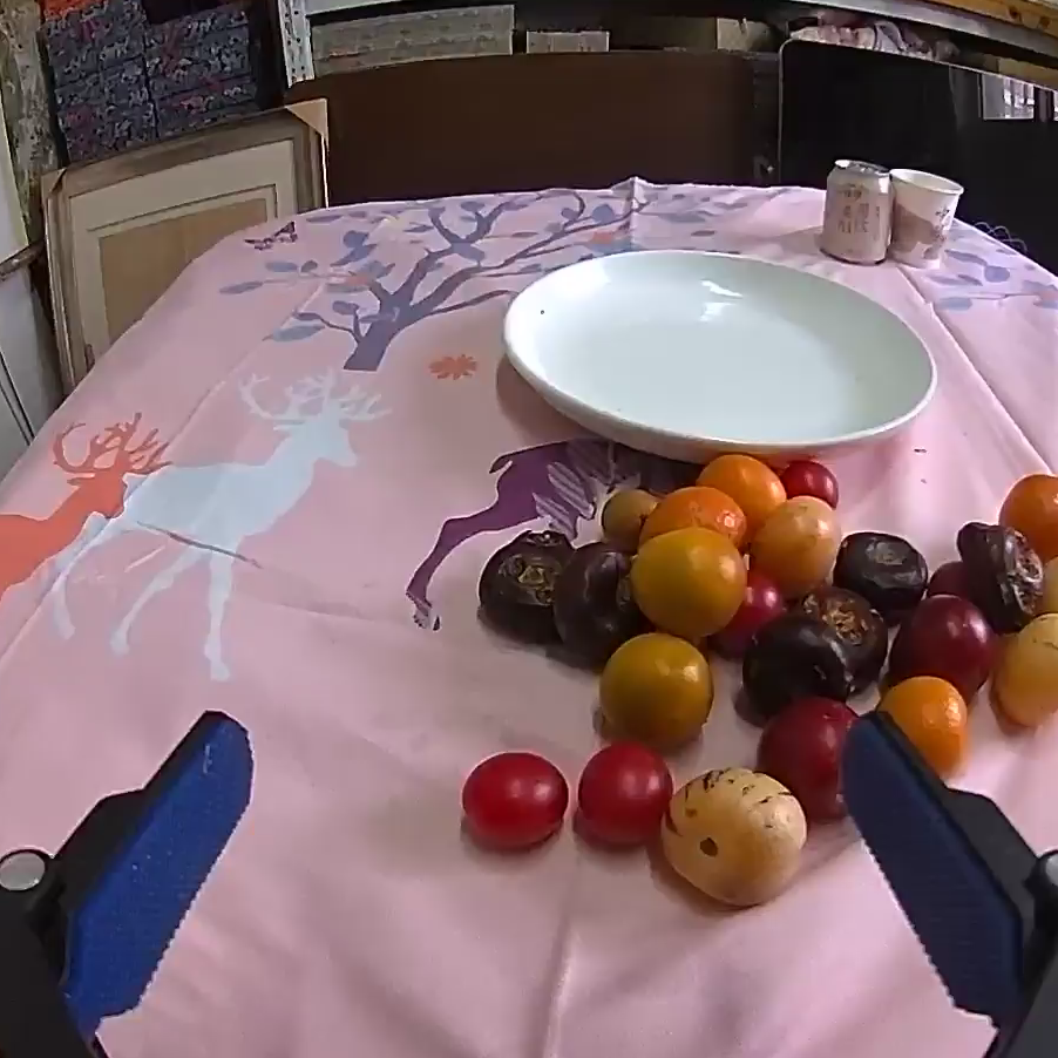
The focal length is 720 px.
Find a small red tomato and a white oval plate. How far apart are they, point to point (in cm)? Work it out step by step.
Small red tomato: at (511, 798), depth ≈ 19.7 cm
White oval plate: at (675, 352), depth ≈ 44.3 cm
Gap across the image ≈ 20.7 cm
Depth gap = 44.3 - 19.7 = 24.6 cm
Total distance = sqrt(gap across the image^2 + depth gap^2) = sqrt(20.7^2 + 24.6^2) = 32.2 cm
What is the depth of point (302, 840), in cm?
20.4
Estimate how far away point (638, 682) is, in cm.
22.1
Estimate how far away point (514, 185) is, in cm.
128.6
